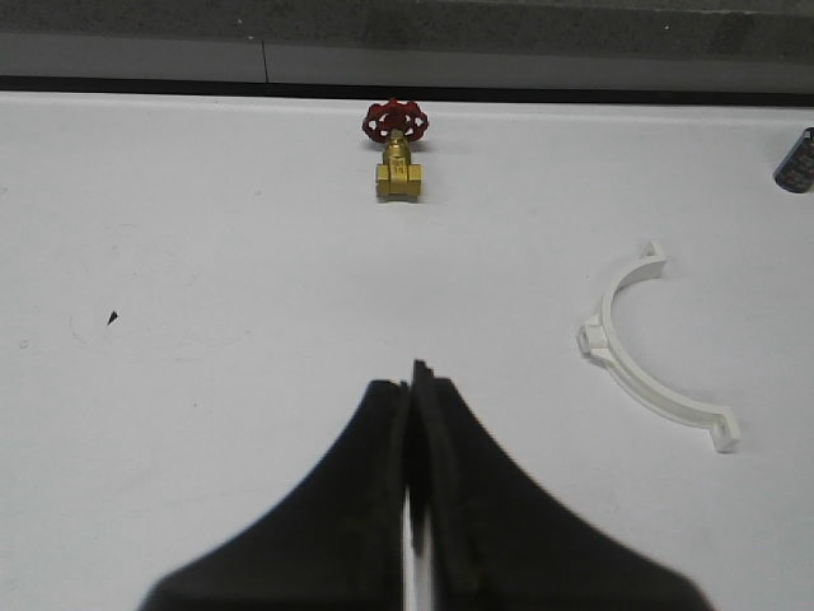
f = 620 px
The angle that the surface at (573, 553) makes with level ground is 49°.
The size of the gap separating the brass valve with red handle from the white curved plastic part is 0.15 meters.
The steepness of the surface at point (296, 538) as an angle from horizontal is 50°.
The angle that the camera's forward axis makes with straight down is 35°.
